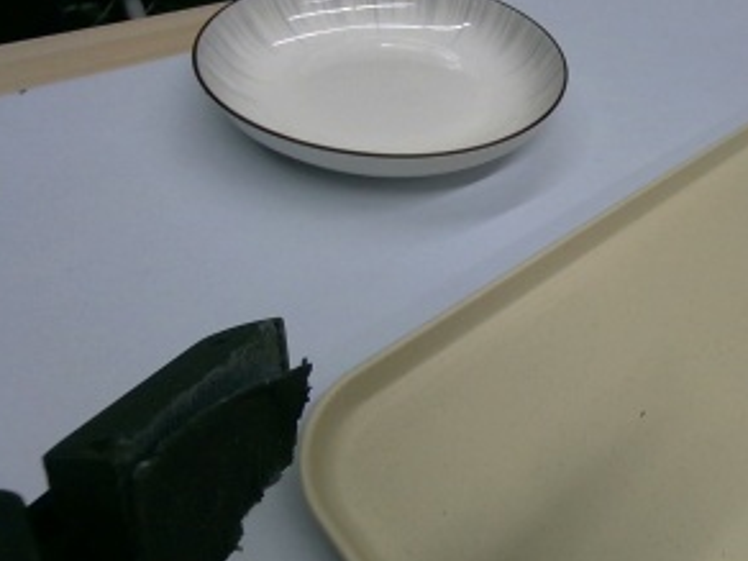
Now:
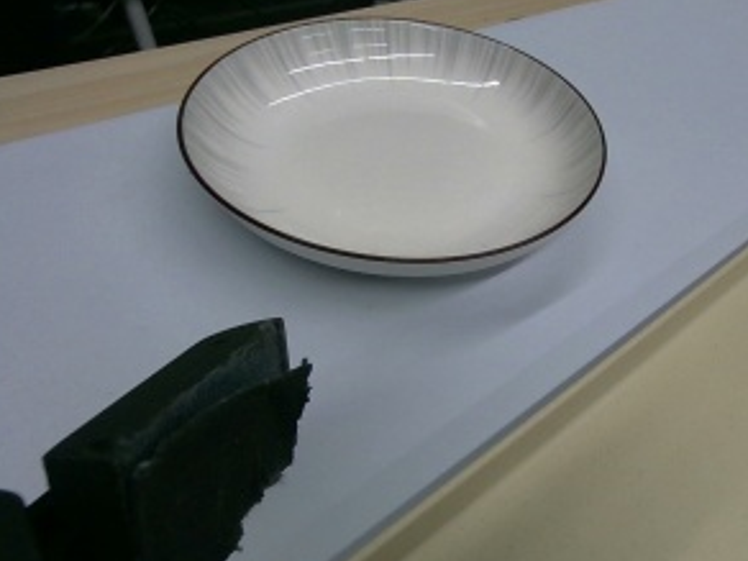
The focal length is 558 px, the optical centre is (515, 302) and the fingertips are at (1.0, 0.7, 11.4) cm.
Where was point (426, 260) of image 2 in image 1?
[415, 155]
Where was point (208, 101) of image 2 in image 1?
[216, 41]
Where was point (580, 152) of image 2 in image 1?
[547, 78]
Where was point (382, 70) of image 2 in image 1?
[370, 17]
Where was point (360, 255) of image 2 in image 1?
[358, 152]
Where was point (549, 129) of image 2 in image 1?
[521, 63]
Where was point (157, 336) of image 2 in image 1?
[184, 251]
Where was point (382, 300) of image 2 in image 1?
[377, 202]
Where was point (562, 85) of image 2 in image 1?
[529, 25]
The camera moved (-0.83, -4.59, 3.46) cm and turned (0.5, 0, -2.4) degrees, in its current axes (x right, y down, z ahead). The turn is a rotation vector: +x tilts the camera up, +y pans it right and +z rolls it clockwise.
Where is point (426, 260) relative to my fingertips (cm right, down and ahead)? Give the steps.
In image 1: (415, 155)
Lens distortion: small
Corrected for the turn = (415, 155) rotated by (-0.5, 0, 2.4) degrees = (421, 156)
Parallax in y = 156 - 260 = -104 px
Pixels from centre = 156 - 302 = -146 px
Depth = (focal length * move down - pixels from centre * move ahead) / parallax = (558 * (-4.59) - (-146) * 3.46) / (-104) = (-2561.22 - (-505.16)) / (-104) = -2056.06 / (-104) = 19.8 cm
Right of the camera = (x - centre x) * depth / focal length = (426 - 515) * 19.8 / 558 = -3.2 cm
Down from the camera = (y - centre y) * depth / focal length = (260 - 302) * 19.8 / 558 = -1.5 cm
Offset = (right, down, depth) - fingertips = (-3.2, -1.5, 19.8) - (1.0, 0.7, 11.4) = (-4.2, -2.2, 8.4) cm
Between the fingers? no
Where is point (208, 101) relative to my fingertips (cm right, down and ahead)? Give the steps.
In image 1: (216, 41)
Lens distortion: small
Corrected for the turn = (216, 41) rotated by (-0.5, 0, 2.4) degrees = (228, 35)
Parallax in y = 35 - 101 = -66 px
Pixels from centre = 35 - 302 = -267 px
Depth = (focal length * move down - pixels from centre * move ahead) / parallax = (558 * (-4.59) - (-267) * 3.46) / (-66) = (-2561.22 - (-923.82)) / (-66) = -1637.4 / (-66) = 24.8 cm
Right of the camera: about -13.8 cm
Down from the camera: about -9.1 cm
Offset = (right, down, depth) - fingertips = (-13.8, -9.1, 24.8) - (1.0, 0.7, 11.4) = (-14.8, -9.8, 13.4) cm
Between the fingers? no
